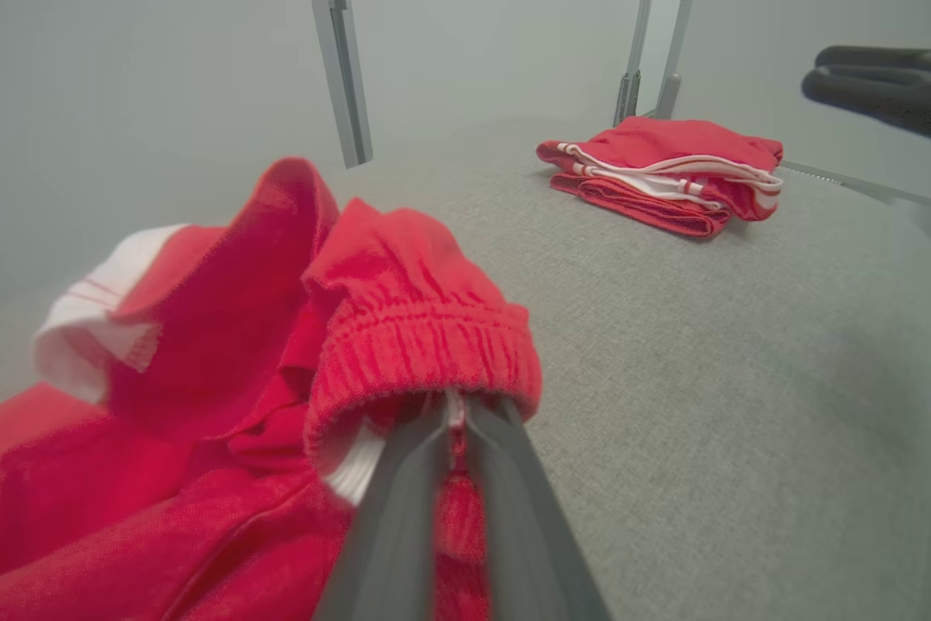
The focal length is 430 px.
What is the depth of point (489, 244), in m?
0.285
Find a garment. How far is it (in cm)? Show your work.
Position in the image: (676, 173)
Opposite edges: (563, 142), (777, 199)
Apparent size = √((777 − 563)² + (199 − 142)²) = 221 px
True size ≈ 15.4 cm
Depth = focal length × true size / apparent size = 430 × 15.4 / 221 = 30.0 cm
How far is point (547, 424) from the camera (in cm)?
18.0
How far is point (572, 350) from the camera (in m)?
0.211
